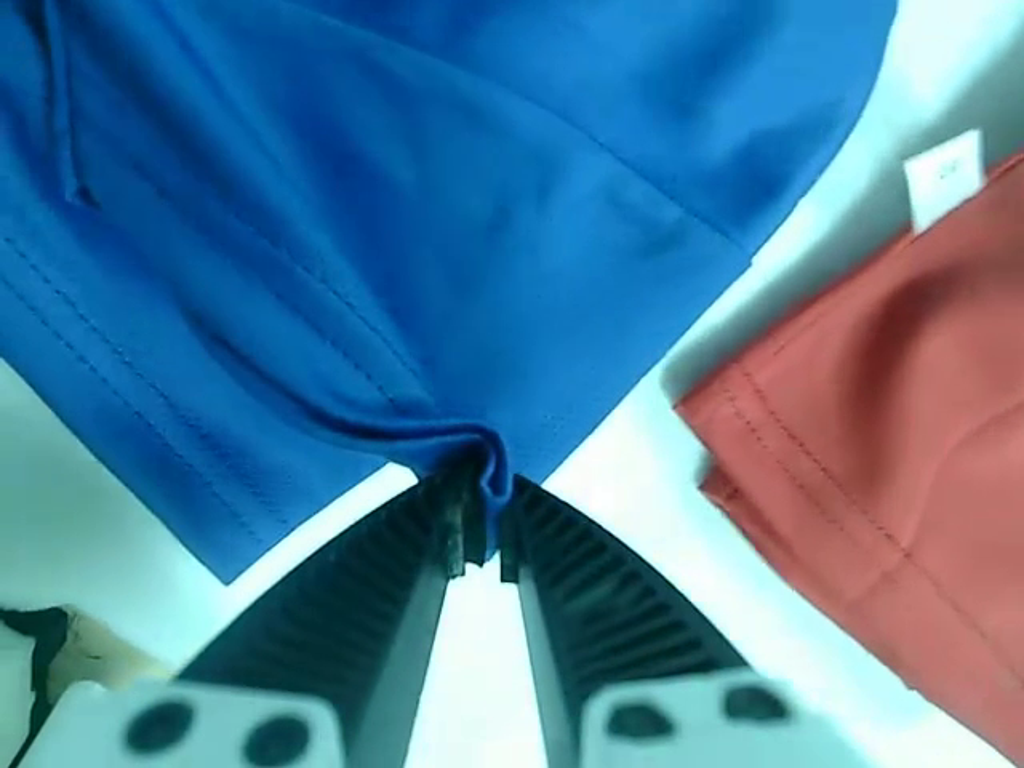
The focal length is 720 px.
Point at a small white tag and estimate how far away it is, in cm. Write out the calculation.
Location: (944, 175)
Edge pixels: (911, 197), (983, 163)
Size in pixels = √((983 − 911)² + (197 − 163)²) = 80 px
Physical size ≈ 1.5 cm
Depth = focal length × physical size ÷ size in pixels = 720 × 1.5 ÷ 80 = 13.5 cm
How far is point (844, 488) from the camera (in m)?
0.161
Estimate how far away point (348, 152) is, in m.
0.140
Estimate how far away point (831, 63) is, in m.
0.145
